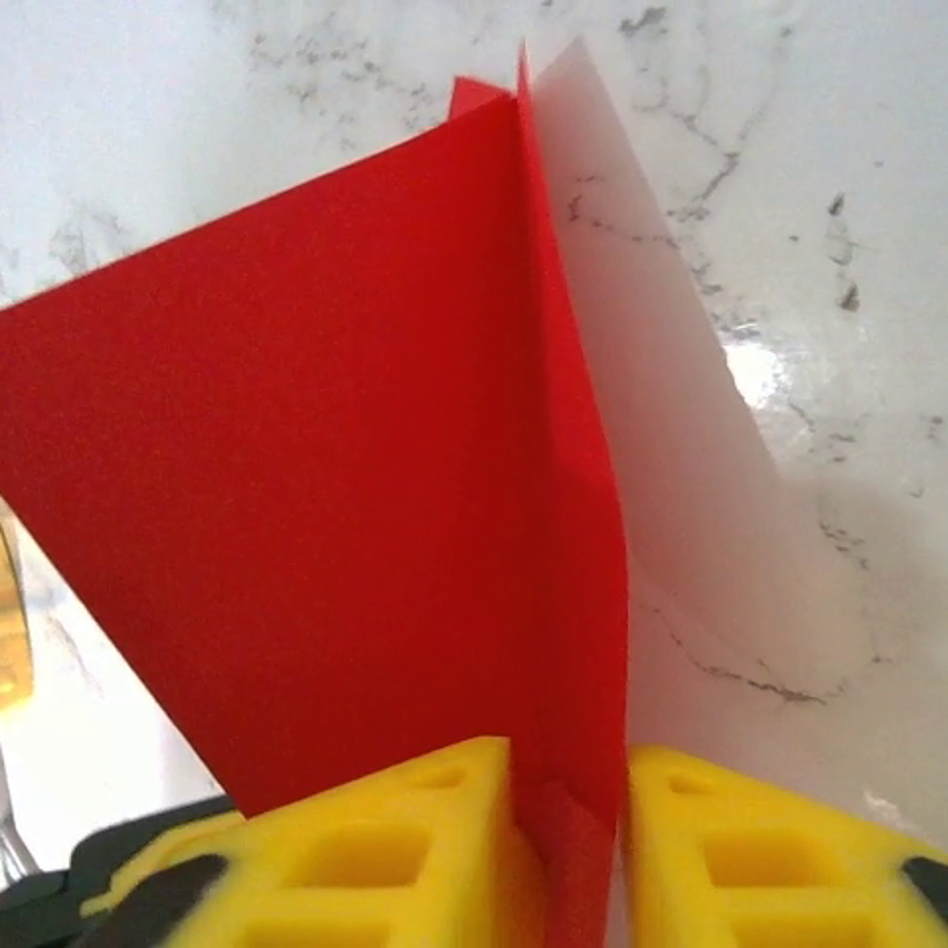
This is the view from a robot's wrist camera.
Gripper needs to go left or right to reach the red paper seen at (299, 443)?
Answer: Left
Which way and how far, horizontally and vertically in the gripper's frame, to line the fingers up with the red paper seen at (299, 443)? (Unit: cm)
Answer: Left by 3.6 centimetres, up by 3.3 centimetres
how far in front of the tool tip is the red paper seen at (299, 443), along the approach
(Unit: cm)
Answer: 2.6 centimetres
